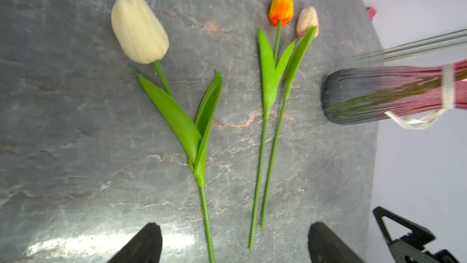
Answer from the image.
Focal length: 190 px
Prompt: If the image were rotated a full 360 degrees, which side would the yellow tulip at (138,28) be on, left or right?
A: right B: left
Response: B

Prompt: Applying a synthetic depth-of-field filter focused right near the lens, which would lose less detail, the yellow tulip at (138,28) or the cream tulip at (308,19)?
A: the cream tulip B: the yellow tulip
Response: B

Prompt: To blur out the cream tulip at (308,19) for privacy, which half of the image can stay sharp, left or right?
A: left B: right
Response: A

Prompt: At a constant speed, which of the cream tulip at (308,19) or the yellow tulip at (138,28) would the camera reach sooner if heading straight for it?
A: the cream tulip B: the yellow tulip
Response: B

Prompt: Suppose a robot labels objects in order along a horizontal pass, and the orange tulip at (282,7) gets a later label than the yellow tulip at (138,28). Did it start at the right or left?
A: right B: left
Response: B

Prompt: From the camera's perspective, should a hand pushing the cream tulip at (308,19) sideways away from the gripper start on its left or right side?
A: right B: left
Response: B

